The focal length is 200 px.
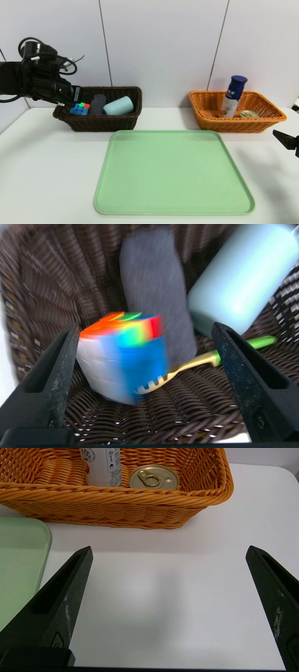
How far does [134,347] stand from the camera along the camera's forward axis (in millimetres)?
165

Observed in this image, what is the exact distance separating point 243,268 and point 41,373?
190 millimetres

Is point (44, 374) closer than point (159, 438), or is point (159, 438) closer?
point (44, 374)

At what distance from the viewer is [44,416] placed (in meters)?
0.07

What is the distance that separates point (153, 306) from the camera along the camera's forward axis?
0.18 m

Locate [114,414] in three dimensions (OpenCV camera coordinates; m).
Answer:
(-0.032, 0.071, 0.180)

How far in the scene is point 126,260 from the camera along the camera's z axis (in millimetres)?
188

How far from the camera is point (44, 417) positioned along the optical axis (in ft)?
0.22

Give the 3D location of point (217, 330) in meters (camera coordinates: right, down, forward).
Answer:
(0.041, -0.003, 0.128)

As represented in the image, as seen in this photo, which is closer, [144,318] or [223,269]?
[144,318]

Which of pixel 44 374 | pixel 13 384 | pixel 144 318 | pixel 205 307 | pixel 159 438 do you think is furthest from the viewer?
pixel 13 384

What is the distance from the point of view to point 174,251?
19.7 centimetres

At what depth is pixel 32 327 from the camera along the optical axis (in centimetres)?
14.2

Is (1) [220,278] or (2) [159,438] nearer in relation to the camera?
(2) [159,438]

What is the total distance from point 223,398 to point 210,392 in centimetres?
1.3

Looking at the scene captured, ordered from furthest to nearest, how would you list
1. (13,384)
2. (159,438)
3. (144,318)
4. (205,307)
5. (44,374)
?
(13,384), (205,307), (144,318), (159,438), (44,374)

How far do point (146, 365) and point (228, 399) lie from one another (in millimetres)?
69

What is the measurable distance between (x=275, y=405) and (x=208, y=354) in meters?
0.14

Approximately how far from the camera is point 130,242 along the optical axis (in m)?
0.19

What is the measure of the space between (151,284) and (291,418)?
14.2 cm

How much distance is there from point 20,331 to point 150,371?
10.7cm

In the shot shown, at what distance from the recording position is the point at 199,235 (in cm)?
22.1

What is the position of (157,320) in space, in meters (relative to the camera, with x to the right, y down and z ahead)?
(0.007, -0.014, 0.180)
